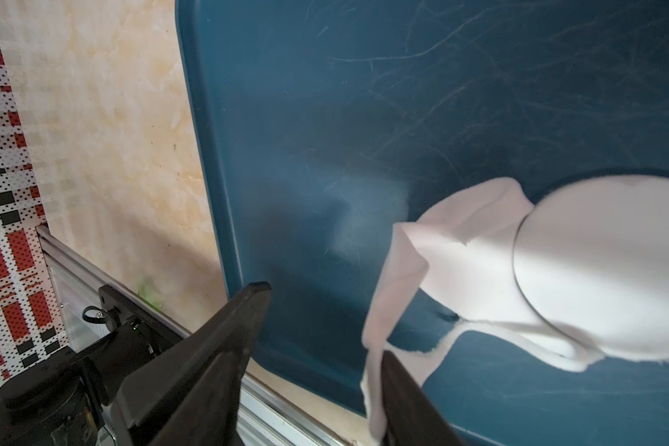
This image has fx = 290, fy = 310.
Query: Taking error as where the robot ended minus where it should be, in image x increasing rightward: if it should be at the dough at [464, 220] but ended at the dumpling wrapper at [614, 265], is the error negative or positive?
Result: positive
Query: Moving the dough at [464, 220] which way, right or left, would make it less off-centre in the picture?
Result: left
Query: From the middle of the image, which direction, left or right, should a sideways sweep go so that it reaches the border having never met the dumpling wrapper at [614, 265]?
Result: left
